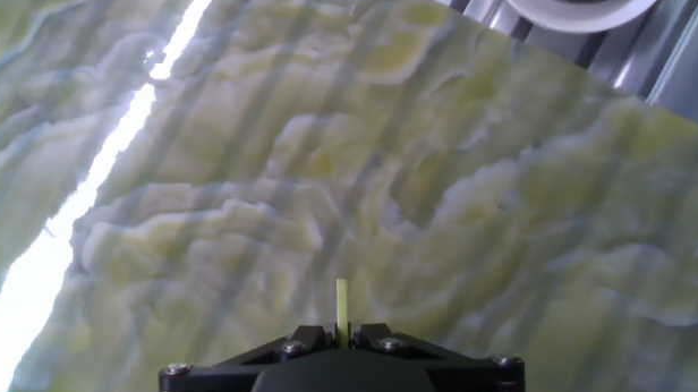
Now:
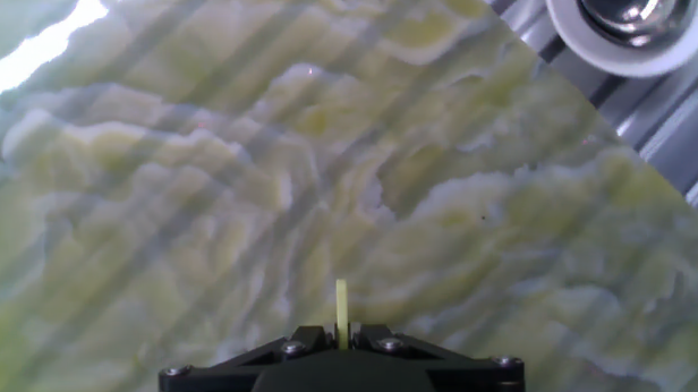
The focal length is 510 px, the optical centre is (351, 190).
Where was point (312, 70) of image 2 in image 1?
[306, 120]
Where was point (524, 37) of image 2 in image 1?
[492, 24]
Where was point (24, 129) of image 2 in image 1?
[94, 241]
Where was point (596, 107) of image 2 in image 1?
[585, 67]
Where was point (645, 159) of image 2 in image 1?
[651, 102]
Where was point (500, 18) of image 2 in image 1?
[463, 14]
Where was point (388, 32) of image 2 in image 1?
[364, 64]
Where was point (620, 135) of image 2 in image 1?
[618, 87]
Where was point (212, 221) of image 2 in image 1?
[259, 276]
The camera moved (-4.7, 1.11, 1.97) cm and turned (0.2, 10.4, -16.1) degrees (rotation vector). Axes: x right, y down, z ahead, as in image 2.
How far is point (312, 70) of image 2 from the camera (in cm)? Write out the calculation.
Match in image 1: (306, 120)
Lens distortion: small
With the camera's turn undone = (306, 120) rotated by (-0.2, -10.4, 16.1) degrees = (233, 97)
Parallax in x = 233 - 312 = -79 px
Pixels from centre = 233 - 351 = -118 px
Depth = (focal length × move right - pixels from centre × move ahead) / parallax = (510 × (-4.7) - (-118) × 1.97) / (-79) = (-2397 - (-232.46)) / (-79) = -2164.54 / (-79) = 27.4 cm
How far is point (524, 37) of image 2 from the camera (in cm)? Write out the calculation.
Match in image 1: (492, 24)
Lens distortion: small
With the camera's turn undone = (492, 24) rotated by (-0.2, -10.4, 16.1) degrees = (435, 64)
Parallax in x = 435 - 524 = -89 px
Pixels from centre = 435 - 351 = 84 px
Depth = (focal length × move right - pixels from centre × move ahead) / parallax = (510 × (-4.7) - 84 × 1.97) / (-89) = (-2397 - 165.48) / (-89) = -2562.48 / (-89) = 28.8 cm
